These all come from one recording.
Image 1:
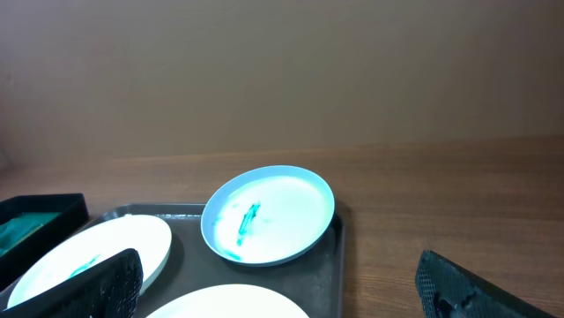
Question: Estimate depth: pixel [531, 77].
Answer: 49.1 centimetres

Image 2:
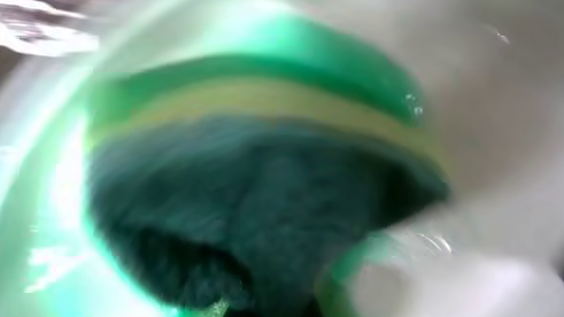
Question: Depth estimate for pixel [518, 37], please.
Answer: 9.2 centimetres

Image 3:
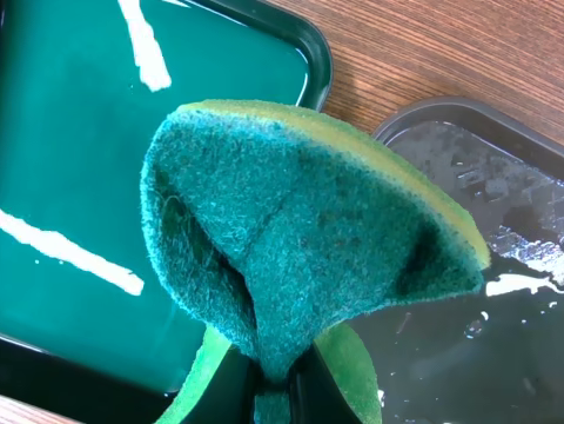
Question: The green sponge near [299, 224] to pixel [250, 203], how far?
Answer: 0.9 centimetres

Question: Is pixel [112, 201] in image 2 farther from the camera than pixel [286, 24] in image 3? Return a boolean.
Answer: false

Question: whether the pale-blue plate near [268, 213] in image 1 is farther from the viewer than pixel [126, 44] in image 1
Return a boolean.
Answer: false

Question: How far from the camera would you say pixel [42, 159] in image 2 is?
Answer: 8.2 centimetres

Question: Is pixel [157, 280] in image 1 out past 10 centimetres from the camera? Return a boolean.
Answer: true

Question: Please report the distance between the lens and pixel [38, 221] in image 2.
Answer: 8.7 centimetres

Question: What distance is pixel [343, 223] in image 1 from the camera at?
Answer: 36.9 centimetres

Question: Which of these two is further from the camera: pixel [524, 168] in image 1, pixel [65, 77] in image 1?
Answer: pixel [65, 77] in image 1

